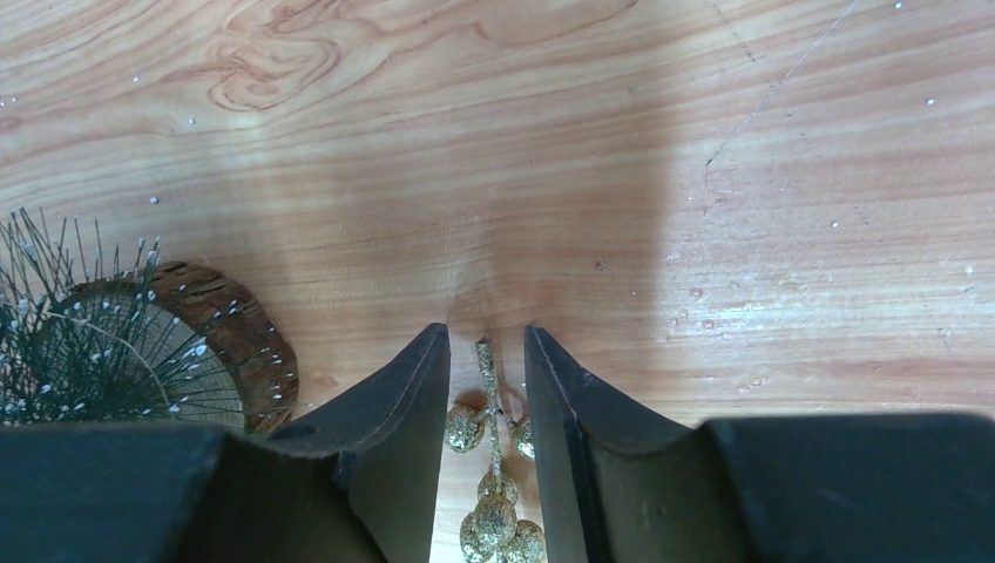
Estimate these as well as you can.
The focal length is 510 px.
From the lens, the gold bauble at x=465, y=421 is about 16 centimetres away.
